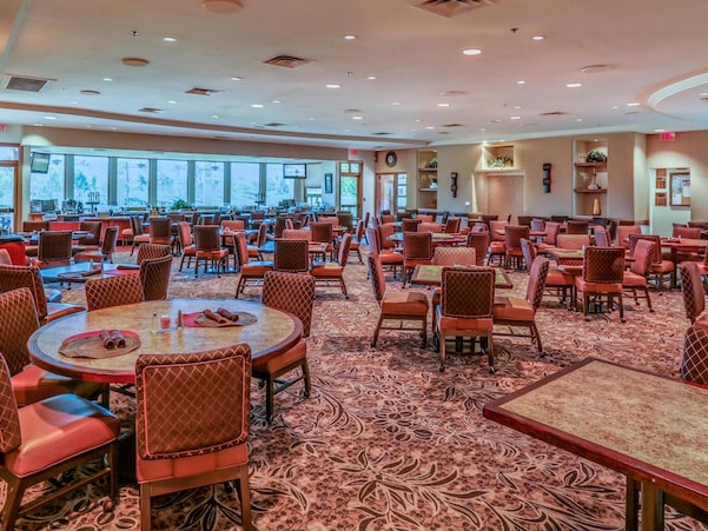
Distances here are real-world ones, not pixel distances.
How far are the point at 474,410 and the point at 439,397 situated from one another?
0.33 meters

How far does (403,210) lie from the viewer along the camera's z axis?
63.9 feet

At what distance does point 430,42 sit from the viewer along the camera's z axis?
5.82 m

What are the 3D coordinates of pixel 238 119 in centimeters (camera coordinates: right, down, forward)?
(-250, -316, 1212)

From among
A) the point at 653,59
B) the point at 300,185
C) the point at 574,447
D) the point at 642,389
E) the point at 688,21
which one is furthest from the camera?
the point at 300,185

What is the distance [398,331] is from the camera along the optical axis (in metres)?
6.30

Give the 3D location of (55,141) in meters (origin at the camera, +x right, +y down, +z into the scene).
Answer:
(-7.06, -2.93, 13.27)

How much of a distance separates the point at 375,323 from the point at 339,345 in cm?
107

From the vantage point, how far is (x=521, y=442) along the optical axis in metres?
3.48

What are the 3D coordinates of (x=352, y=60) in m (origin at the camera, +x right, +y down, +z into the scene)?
(-0.01, -2.41, 6.59)

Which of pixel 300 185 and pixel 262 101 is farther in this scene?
pixel 300 185

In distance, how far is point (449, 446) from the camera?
3418 millimetres

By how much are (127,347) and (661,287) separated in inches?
338

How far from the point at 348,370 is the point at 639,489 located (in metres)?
2.88

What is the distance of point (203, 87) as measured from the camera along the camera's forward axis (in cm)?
836

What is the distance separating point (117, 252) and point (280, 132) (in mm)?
5159

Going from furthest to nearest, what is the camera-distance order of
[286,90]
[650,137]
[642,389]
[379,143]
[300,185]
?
[300,185], [379,143], [650,137], [286,90], [642,389]

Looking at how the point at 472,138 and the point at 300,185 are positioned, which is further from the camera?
the point at 300,185

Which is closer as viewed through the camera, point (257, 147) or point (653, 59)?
point (653, 59)

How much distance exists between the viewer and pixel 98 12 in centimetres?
490

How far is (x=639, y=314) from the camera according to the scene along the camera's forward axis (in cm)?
714

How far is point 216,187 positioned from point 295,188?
3310mm

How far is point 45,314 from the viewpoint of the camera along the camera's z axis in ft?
15.2
